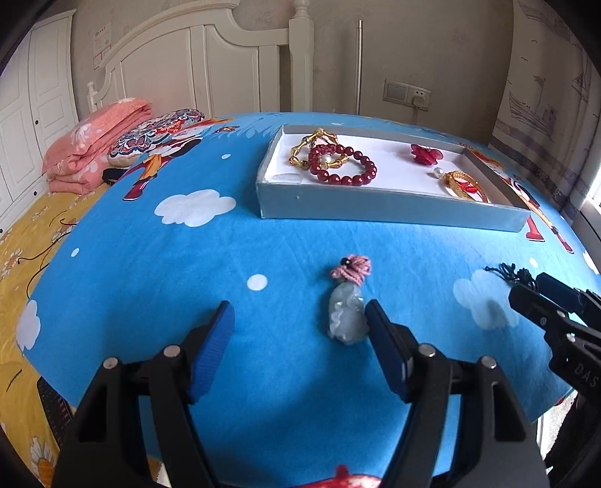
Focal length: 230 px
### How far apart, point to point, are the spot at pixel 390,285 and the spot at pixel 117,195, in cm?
About 33 cm.

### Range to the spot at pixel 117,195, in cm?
About 23 cm.

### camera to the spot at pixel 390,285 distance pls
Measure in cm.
About 14 cm.

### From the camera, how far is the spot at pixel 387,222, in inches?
About 7 in.

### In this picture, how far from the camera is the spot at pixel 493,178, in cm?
About 22 cm.

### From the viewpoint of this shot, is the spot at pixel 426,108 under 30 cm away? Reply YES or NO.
NO.

